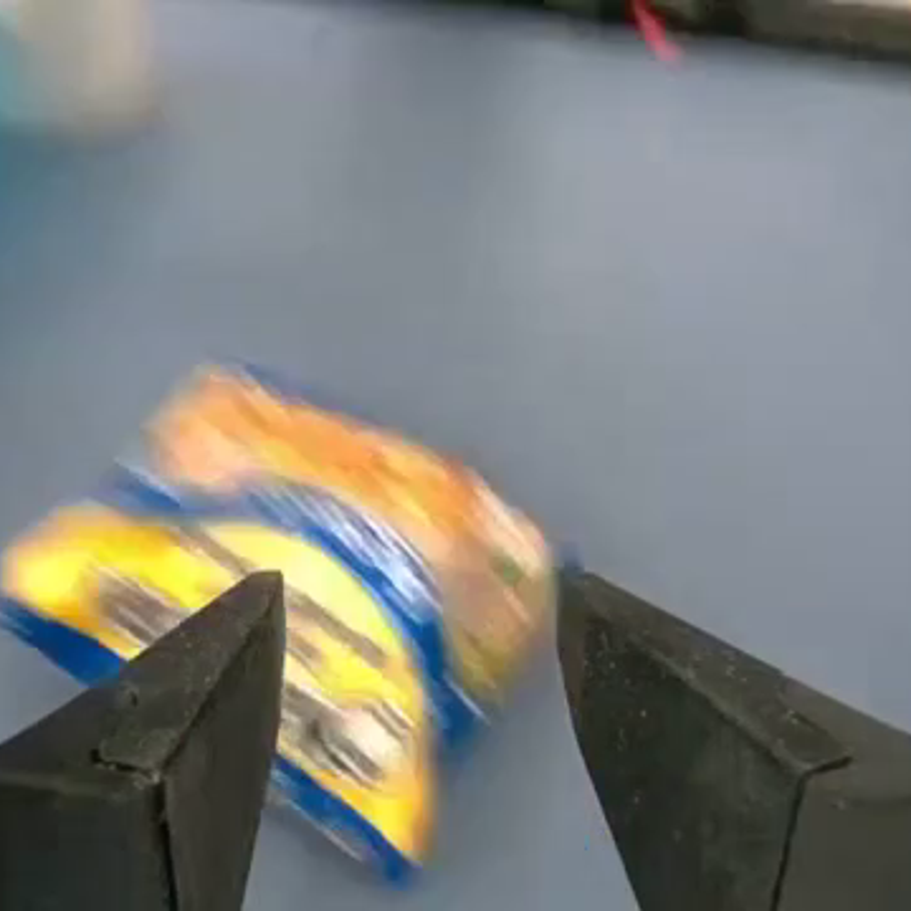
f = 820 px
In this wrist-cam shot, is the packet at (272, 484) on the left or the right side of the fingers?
left
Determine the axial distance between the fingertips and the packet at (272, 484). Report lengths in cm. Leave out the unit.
10.5
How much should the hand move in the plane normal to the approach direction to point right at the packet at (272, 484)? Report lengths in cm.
left: 3.1 / down: 2.4
